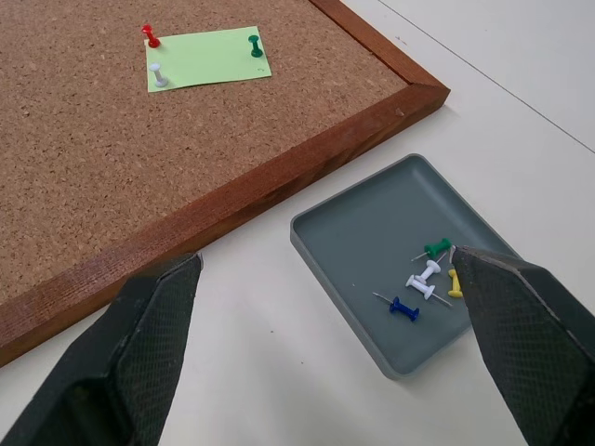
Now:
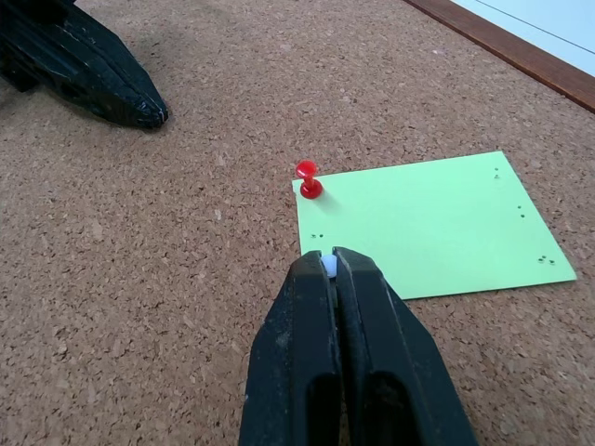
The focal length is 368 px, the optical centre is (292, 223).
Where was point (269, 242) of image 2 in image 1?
[130, 67]
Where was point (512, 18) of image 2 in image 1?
out of view
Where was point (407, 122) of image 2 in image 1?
[213, 9]
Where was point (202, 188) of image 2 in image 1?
[92, 44]
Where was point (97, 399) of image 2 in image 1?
[48, 128]
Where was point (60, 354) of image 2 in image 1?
[25, 115]
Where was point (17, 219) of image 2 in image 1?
out of view
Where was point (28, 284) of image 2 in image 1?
out of view
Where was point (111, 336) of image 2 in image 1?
[50, 107]
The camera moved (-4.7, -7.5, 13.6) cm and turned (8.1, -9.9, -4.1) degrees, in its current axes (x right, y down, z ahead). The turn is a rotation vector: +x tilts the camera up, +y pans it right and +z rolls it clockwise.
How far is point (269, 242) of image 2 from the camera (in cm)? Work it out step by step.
In image 1: (130, 67)
Lens distortion: small
Without the rotation = (130, 67) rotated by (-8.1, 9.9, 4.1) degrees = (215, 124)
Parallax in y = 124 - 242 = -118 px
Pixels from centre = 124 - 223 = -99 px
Depth = (focal length × move down - pixels from centre × move ahead) / parallax = (368 × (-7.5) - (-99) × 13.6) / (-118) = (-2760 - (-1346.4)) / (-118) = -1413.6 / (-118) = 12.0 cm
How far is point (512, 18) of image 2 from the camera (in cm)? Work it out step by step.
In image 1: out of view, so can't triangulate
Depth ≈ 20.8 cm
